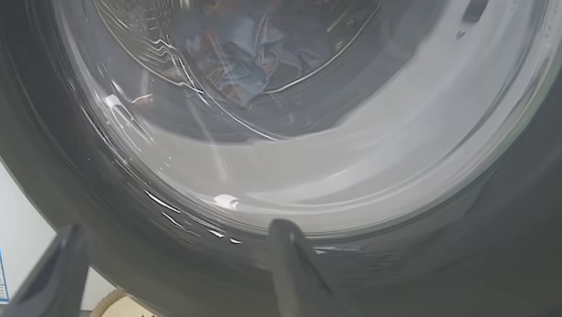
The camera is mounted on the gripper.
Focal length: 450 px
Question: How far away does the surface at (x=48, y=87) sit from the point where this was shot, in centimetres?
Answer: 31.4 centimetres.

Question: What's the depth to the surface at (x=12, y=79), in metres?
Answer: 0.302 metres.

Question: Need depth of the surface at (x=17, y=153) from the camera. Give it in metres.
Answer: 0.321 metres.

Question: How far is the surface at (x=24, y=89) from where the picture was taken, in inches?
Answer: 12.1 inches.

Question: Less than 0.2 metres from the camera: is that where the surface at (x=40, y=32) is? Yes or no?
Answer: No.

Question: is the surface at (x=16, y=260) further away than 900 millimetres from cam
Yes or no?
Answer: No.

